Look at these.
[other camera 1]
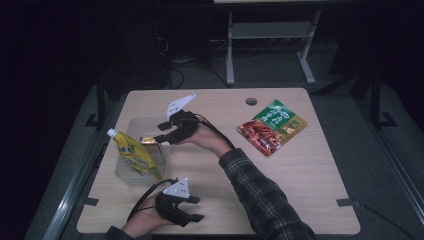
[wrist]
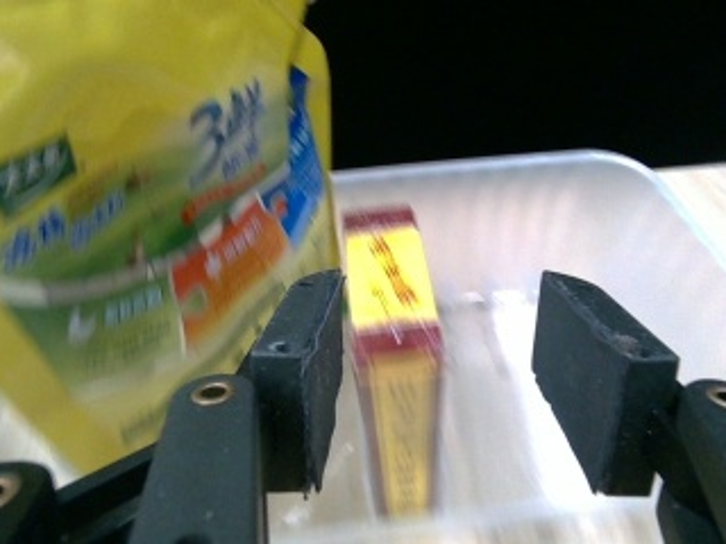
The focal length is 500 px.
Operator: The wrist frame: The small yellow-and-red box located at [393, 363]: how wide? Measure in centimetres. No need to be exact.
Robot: 2 centimetres
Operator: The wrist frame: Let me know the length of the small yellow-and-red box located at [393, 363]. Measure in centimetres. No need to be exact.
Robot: 11 centimetres
